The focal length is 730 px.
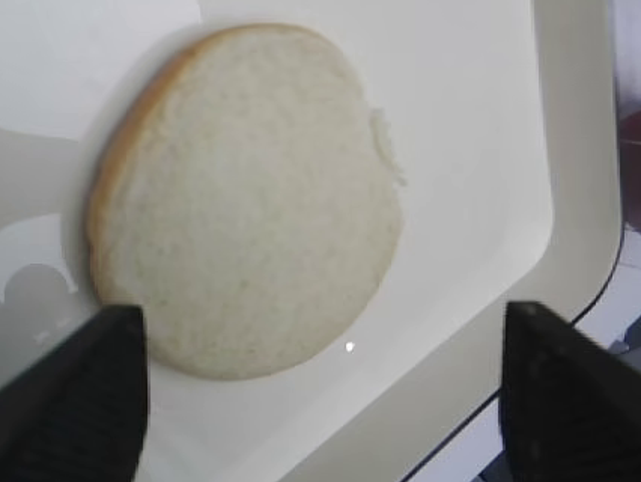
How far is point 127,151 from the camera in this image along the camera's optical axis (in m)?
0.167

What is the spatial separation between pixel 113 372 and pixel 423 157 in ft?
0.511

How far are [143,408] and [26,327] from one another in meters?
0.065

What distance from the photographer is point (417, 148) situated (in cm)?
23.6

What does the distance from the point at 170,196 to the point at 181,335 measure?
36 mm

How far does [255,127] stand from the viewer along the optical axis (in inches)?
7.23

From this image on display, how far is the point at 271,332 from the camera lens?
0.667ft

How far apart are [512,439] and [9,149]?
0.379ft

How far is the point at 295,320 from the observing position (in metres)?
0.207

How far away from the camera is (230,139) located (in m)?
0.180

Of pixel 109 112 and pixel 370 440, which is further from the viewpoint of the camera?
pixel 370 440

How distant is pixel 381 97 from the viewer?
0.221m

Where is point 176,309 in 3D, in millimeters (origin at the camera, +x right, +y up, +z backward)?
(-35, -17, -183)

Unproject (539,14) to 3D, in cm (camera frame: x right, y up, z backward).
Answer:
(7.7, 7.9, -25.4)

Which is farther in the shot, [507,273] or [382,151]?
[507,273]

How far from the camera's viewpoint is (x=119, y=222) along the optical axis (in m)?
0.171

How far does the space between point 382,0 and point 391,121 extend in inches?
1.44

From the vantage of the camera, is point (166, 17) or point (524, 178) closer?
point (166, 17)

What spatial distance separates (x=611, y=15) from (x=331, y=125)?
0.364ft

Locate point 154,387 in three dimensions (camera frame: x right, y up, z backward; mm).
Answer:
(-44, -38, -197)

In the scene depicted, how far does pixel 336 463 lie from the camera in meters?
0.237

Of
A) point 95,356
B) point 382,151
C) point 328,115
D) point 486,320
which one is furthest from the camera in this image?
point 486,320

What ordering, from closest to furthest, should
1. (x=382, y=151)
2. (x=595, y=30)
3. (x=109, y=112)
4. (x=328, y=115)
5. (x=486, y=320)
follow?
1. (x=109, y=112)
2. (x=328, y=115)
3. (x=382, y=151)
4. (x=595, y=30)
5. (x=486, y=320)
